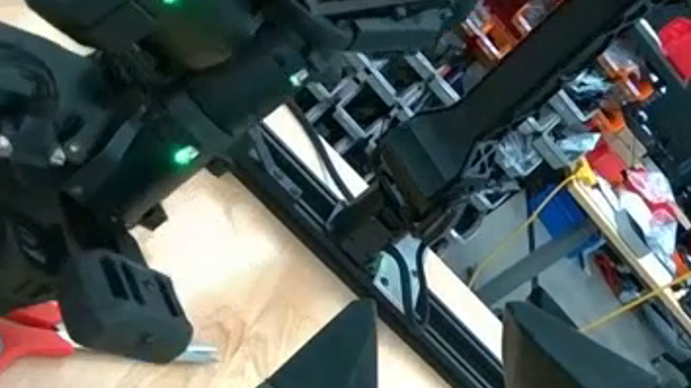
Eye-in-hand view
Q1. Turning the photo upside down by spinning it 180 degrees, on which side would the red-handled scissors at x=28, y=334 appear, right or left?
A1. Right

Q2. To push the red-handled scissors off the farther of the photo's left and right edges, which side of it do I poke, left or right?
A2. Left

